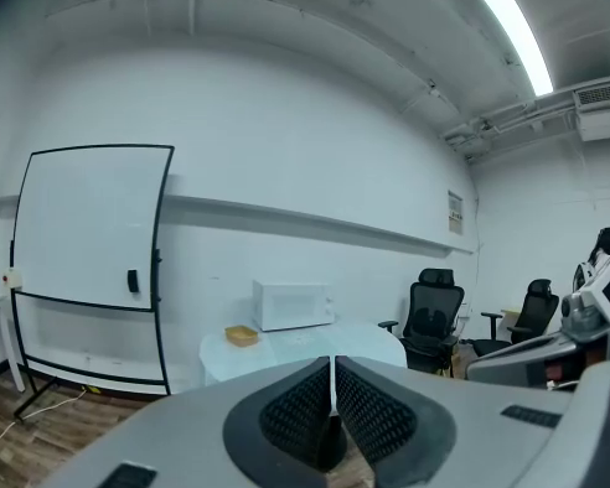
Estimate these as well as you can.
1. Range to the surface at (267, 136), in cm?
125.7 cm
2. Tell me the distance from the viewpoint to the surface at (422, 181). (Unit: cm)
179.8 cm
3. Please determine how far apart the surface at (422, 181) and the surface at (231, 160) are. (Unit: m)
1.864 m
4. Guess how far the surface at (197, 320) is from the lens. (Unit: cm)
113.6 cm
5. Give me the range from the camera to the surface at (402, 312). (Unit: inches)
69.0 in
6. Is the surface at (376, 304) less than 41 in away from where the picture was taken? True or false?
false
